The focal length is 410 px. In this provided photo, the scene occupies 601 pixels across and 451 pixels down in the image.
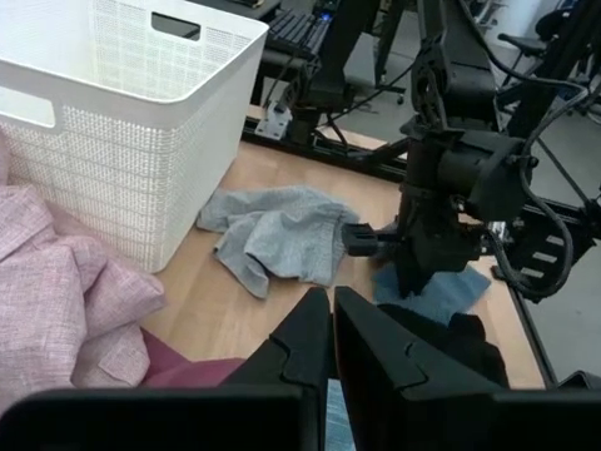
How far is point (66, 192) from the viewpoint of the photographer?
0.385 metres

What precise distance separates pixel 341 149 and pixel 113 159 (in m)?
0.506

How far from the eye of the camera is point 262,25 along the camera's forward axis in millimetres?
603

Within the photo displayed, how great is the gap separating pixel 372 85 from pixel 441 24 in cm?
63.6

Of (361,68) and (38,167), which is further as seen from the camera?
(361,68)

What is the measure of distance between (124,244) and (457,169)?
0.343 metres

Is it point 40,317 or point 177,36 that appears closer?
point 40,317

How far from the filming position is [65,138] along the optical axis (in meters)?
0.344

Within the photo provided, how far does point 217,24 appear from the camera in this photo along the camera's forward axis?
61.4 cm

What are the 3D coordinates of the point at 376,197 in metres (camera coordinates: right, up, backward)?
(0.132, 0.049, -0.716)

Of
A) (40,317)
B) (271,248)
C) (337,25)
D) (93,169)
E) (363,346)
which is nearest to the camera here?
(363,346)

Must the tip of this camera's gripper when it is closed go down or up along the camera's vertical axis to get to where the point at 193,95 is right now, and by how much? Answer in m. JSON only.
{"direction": "up", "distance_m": 0.130}

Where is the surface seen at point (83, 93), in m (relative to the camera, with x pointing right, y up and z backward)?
(-0.171, 0.104, -0.313)

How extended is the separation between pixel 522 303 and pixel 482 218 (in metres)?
0.268

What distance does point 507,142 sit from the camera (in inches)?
14.83

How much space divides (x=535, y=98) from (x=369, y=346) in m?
0.729

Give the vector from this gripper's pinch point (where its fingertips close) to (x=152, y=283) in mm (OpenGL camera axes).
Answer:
(-131, -28, -224)

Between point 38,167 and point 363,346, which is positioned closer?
point 363,346

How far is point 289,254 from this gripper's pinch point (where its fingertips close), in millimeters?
391

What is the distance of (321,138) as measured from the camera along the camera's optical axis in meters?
0.782

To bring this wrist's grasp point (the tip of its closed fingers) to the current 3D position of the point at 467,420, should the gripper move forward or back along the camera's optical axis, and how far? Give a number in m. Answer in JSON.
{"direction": "back", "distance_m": 0.069}

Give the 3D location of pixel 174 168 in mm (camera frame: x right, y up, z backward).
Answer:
(-115, 52, -368)

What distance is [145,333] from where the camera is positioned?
386mm

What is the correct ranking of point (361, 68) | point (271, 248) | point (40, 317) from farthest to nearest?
1. point (361, 68)
2. point (271, 248)
3. point (40, 317)

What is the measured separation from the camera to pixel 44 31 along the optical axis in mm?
541

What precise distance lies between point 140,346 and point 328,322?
0.985 feet

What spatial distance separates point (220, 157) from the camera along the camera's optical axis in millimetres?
567
